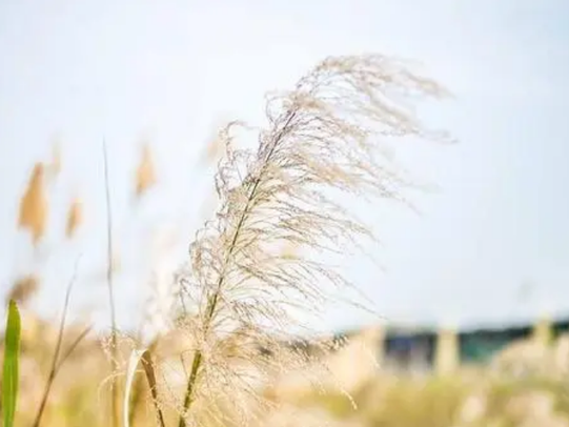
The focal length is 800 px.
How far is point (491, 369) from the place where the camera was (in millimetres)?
6025

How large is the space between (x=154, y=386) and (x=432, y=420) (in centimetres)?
491

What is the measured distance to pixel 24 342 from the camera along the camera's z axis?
3273mm

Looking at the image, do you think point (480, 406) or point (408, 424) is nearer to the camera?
point (480, 406)

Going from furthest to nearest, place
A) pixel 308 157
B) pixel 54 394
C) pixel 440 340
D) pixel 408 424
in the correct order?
1. pixel 440 340
2. pixel 408 424
3. pixel 54 394
4. pixel 308 157

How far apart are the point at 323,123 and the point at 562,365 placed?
325cm

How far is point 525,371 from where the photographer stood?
478 centimetres

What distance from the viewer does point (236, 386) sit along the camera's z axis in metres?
1.15

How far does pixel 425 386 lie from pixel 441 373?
1.95ft

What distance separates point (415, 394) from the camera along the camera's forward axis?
659 cm

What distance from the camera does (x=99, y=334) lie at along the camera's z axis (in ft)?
4.87

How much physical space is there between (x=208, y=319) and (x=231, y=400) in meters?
0.12

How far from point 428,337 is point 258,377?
1427cm

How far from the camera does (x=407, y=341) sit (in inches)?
565

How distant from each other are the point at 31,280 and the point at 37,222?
0.34 metres

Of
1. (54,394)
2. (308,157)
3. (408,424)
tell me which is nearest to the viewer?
(308,157)

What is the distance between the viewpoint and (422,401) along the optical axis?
6.37 meters

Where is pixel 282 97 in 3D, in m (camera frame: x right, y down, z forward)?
(0.00, -0.17, 1.19)

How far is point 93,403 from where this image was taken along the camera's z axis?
468 centimetres

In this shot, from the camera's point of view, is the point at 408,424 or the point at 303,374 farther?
the point at 408,424

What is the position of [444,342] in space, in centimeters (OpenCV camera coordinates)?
(152, 122, 763)

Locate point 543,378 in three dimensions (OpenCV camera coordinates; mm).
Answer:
(1712, 1091, 5346)

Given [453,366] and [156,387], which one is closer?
[156,387]
